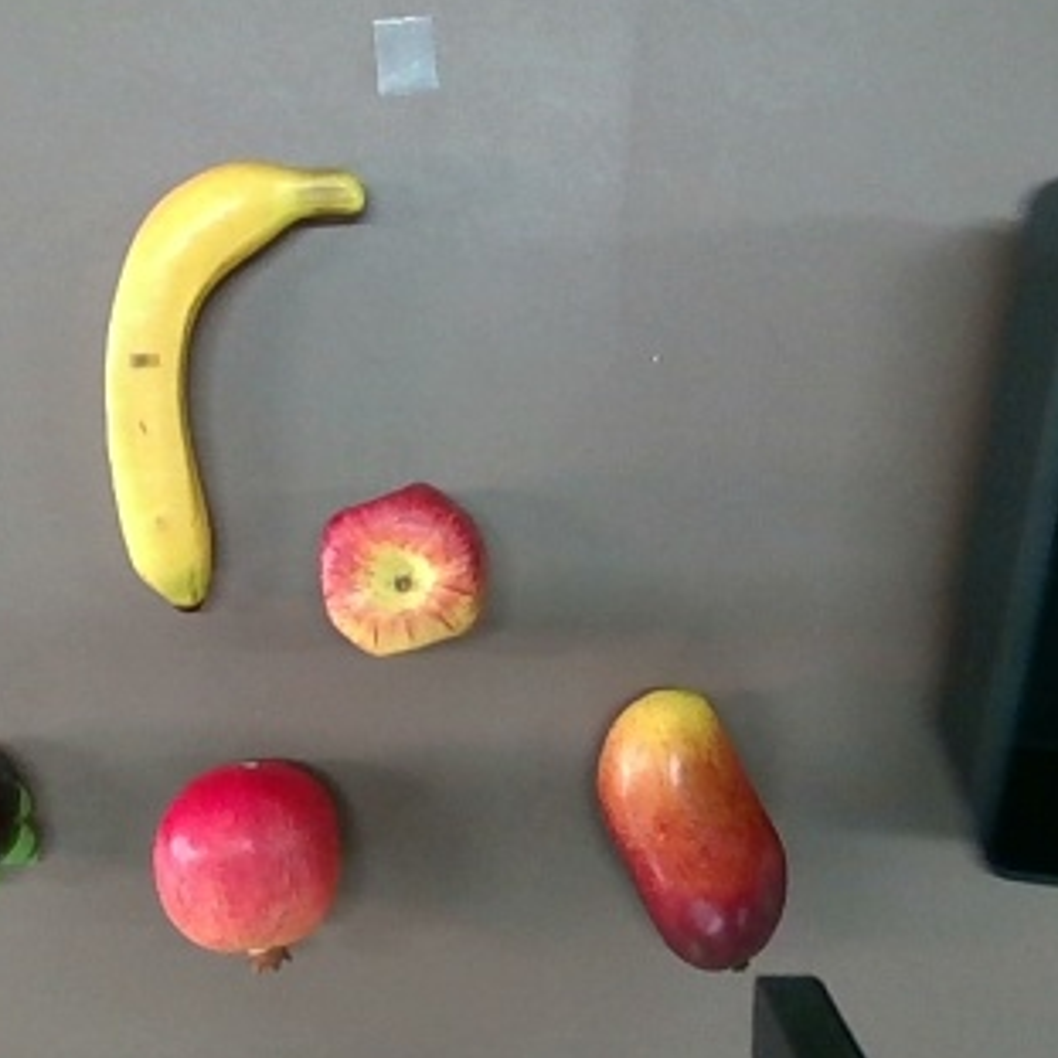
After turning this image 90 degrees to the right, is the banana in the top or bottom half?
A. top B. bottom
A
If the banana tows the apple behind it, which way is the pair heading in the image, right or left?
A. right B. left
B
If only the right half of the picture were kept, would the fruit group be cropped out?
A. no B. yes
B
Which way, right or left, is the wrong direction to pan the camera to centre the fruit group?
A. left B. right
B
